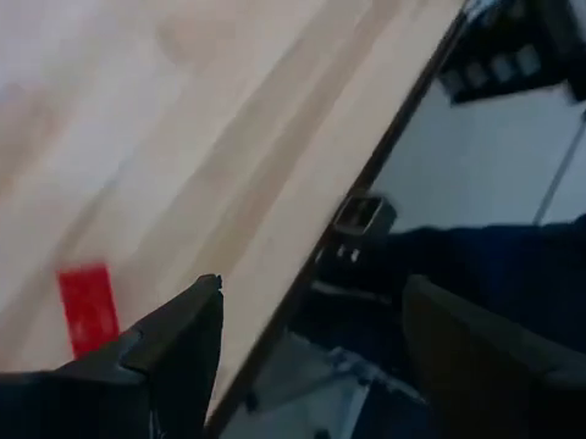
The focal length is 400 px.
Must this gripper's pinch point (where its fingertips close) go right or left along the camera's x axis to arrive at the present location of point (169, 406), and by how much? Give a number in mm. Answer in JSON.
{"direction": "left", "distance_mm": 27}

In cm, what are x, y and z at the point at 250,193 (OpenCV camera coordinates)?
(-3.8, -2.3, 35.0)

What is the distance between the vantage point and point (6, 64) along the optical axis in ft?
0.811

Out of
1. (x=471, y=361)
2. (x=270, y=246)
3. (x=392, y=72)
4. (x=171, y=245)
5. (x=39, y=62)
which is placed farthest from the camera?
(x=392, y=72)

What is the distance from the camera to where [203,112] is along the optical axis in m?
0.322

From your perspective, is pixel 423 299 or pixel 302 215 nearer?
pixel 423 299

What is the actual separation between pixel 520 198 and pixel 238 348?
196.4cm

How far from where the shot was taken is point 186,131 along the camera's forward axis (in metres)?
0.315

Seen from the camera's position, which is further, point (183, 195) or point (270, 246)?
point (270, 246)

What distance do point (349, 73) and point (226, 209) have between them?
0.191 m

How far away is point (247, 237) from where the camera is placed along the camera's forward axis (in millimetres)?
351

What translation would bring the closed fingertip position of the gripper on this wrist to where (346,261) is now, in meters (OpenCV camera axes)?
(0.044, 0.020, 0.264)

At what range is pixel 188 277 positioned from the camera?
12.78 inches

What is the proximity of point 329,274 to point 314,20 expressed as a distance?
0.801 feet

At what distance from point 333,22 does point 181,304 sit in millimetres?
375

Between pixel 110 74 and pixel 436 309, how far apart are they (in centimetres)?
28.4

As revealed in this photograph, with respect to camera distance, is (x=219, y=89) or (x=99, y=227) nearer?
(x=99, y=227)

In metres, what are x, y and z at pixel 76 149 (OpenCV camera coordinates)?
(-0.154, -0.050, 0.273)

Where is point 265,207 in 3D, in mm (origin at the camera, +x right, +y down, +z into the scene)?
(-25, -10, 360)

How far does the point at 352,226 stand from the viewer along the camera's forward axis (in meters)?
0.373

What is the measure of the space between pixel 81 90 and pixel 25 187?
77mm

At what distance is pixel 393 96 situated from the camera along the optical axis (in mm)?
438

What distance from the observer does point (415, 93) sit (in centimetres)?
45.5

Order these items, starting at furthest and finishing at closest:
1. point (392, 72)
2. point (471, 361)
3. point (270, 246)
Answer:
1. point (392, 72)
2. point (270, 246)
3. point (471, 361)

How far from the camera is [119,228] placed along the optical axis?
29.2 centimetres

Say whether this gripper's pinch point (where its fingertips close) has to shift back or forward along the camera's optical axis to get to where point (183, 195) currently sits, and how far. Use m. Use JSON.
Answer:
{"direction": "forward", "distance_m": 0.208}

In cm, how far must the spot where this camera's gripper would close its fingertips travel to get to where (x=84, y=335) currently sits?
22.1
